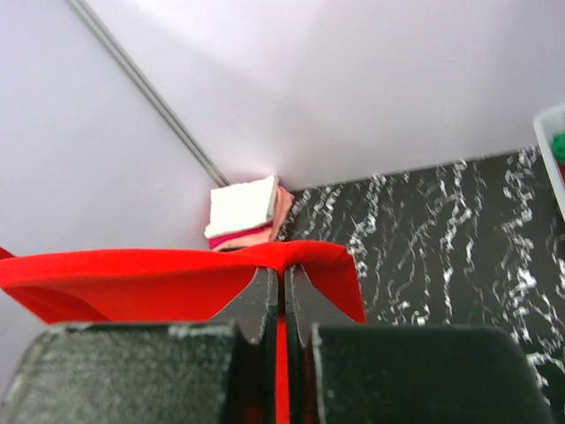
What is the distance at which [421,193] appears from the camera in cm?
85.4

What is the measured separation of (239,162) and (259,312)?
1.096 m

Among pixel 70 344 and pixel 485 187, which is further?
pixel 485 187

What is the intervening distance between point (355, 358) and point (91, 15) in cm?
115.2

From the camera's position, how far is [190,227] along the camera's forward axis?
1.116 m

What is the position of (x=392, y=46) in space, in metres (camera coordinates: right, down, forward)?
(0.221, -0.352, 0.714)

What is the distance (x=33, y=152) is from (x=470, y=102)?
98.6cm

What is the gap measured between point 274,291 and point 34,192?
890mm

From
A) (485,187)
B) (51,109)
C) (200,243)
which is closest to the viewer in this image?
(485,187)

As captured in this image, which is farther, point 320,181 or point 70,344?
point 320,181

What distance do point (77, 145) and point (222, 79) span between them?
0.405 m

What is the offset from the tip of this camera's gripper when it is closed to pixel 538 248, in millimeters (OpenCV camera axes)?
(450, 39, 458)

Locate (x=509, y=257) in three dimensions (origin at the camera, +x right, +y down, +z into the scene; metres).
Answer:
(0.408, 0.076, 0.624)

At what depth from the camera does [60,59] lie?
2.765ft

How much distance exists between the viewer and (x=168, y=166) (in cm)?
107.5

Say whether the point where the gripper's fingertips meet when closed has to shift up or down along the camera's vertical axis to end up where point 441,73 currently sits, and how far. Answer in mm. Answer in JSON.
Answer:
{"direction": "up", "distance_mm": 318}

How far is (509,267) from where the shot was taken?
2.004 feet

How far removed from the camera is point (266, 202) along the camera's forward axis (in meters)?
1.038

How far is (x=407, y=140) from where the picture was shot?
0.876 metres

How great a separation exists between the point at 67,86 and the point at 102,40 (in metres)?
0.184

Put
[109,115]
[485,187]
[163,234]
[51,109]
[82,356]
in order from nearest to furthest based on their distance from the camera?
[82,356]
[485,187]
[51,109]
[109,115]
[163,234]

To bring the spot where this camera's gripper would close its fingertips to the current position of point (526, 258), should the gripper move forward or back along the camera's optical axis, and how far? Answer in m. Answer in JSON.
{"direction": "forward", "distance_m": 0.457}

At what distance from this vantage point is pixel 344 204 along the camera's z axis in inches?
38.46

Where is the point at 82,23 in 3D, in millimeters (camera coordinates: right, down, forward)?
(-533, -503, 894)

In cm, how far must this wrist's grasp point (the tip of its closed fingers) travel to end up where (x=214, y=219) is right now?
98.9

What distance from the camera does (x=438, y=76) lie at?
728 millimetres

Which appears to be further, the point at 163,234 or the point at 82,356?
the point at 163,234
